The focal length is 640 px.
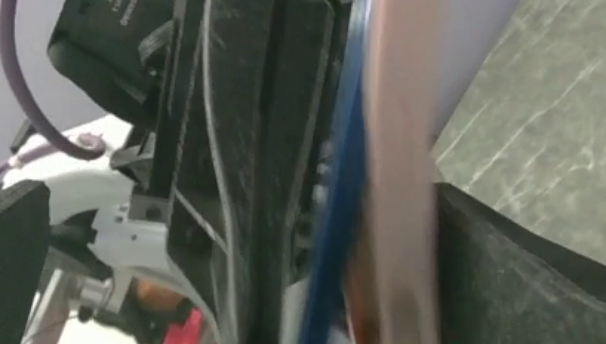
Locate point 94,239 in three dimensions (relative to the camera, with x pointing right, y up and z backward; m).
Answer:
(-0.180, -0.058, -0.548)

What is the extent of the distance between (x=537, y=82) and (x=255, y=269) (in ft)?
1.62

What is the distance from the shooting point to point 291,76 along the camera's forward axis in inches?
8.19

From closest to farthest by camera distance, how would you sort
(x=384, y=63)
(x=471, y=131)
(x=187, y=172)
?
(x=384, y=63) → (x=187, y=172) → (x=471, y=131)

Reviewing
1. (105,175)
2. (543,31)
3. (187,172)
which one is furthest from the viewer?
(543,31)

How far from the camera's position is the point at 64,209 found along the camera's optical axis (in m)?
0.48

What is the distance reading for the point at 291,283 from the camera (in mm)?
181

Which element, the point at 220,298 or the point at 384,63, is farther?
the point at 220,298

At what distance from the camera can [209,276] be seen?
0.21 meters

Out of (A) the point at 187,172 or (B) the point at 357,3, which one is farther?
(A) the point at 187,172

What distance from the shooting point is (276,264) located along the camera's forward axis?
7.21 inches

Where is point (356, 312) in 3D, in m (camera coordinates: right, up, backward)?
(0.011, -0.028, -0.136)

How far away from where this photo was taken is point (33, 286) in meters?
0.14

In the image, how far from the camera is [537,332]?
0.09m

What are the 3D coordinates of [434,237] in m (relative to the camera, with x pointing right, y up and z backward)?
(0.026, -0.013, -0.134)

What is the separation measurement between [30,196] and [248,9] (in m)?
0.10

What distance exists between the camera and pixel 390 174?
11.9 centimetres

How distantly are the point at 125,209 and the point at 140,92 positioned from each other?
0.25 metres

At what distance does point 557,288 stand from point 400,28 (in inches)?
1.94

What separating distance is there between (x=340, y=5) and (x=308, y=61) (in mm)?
23

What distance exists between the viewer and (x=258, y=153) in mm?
198

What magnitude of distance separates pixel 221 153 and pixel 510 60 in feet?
1.76

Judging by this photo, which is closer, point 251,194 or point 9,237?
point 9,237
